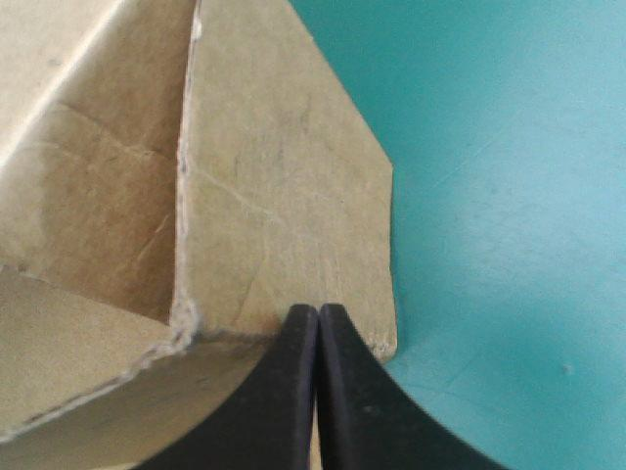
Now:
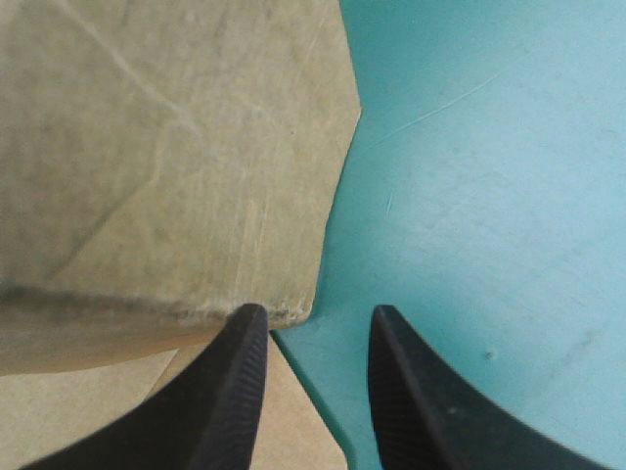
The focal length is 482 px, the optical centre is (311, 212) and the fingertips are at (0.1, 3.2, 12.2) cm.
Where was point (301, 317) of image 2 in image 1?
[389, 350]
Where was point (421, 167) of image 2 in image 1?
[465, 211]
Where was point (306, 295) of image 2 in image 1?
[389, 330]
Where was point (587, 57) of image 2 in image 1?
[590, 87]
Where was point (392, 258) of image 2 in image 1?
[459, 295]
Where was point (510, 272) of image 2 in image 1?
[566, 290]
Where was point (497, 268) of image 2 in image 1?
[554, 289]
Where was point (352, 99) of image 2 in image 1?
[382, 160]
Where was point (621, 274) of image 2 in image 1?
out of view
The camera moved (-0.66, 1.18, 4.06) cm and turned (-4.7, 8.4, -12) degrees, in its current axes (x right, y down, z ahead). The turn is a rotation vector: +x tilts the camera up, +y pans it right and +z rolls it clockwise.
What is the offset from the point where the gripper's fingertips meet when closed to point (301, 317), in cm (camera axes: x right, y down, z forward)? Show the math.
In image 1: (389, 350)
Lens distortion: small, but there's too little parallax to triangulate reliably
Depth by eye: about 20.9 cm
Right of the camera = (x - centre x) * depth / focal length = (301 - 311) * 20.9 / 482 = -0.4 cm
Down from the camera = (y - centre y) * depth / focal length = (317 - 212) * 20.9 / 482 = 4.6 cm
From the fingertips = (right, down, depth) - fingertips = (-0.4, 4.6, 20.9) - (0.1, 3.2, 12.2) = (-0.5, 1.4, 8.7) cm
Is that point where the fingertips would close? no
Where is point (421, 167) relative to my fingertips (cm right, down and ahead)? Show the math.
In image 1: (465, 211)
Lens distortion: small
With the camera's turn undone = (465, 211) rotated by (4.7, -8.4, 12) degrees = (392, 196)
Disparity in x = 392 - 421 = -29 px
Pixels from centre = 392 - 311 = 81 px
Depth = (focal length * move right - pixels from centre * move ahead) / disparity = (482 * (-0.66) - 81 * 4.06) / (-29) = (-318.12 - 328.86) / (-29) = -646.98 / (-29) = 22.3 cm
Right of the camera = (x - centre x) * depth / focal length = (421 - 311) * 22.3 / 482 = 5.1 cm
Down from the camera = (y - centre y) * depth / focal length = (167 - 212) * 22.3 / 482 = -2.1 cm
From the fingertips = (right, down, depth) - fingertips = (5.1, -2.1, 22.3) - (0.1, 3.2, 12.2) = (5.0, -5.3, 10.1) cm
Is that point where the fingertips would close? no
